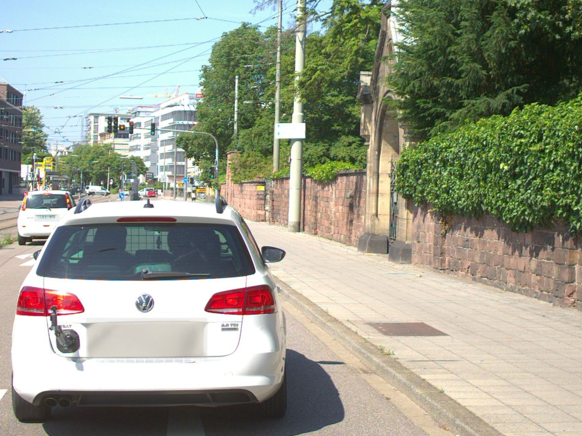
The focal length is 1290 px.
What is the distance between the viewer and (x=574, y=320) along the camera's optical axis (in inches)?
562

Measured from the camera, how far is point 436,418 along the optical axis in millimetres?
8530

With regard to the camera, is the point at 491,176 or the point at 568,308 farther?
the point at 491,176

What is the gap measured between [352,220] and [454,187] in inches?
485

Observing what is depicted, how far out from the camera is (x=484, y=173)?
61.9 ft

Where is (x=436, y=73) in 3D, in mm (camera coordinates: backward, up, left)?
(-23253, 2586, -2612)

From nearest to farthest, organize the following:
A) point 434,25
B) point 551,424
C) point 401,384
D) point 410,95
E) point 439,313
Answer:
point 551,424, point 401,384, point 439,313, point 434,25, point 410,95

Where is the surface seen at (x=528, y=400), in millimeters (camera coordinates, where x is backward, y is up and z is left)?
(-8833, -1243, -1625)

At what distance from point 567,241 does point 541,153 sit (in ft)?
3.74

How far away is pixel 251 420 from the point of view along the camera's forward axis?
25.1 feet

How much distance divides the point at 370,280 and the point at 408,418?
1207cm

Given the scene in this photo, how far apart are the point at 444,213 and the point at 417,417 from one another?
556 inches

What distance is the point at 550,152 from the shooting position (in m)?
15.6

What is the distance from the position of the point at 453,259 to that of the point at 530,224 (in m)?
4.92

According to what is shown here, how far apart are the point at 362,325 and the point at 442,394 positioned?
4.61 m

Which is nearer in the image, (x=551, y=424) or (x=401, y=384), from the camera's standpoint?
(x=551, y=424)

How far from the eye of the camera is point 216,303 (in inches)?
292

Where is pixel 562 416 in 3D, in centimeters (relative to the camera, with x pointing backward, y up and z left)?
(-820, -125, -172)

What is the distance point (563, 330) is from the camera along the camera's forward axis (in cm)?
1293

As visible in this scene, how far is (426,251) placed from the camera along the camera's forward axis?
81.0ft

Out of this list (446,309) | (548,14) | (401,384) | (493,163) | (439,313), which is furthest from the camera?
(548,14)

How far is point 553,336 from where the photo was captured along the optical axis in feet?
41.5

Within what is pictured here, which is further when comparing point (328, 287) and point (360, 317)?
point (328, 287)
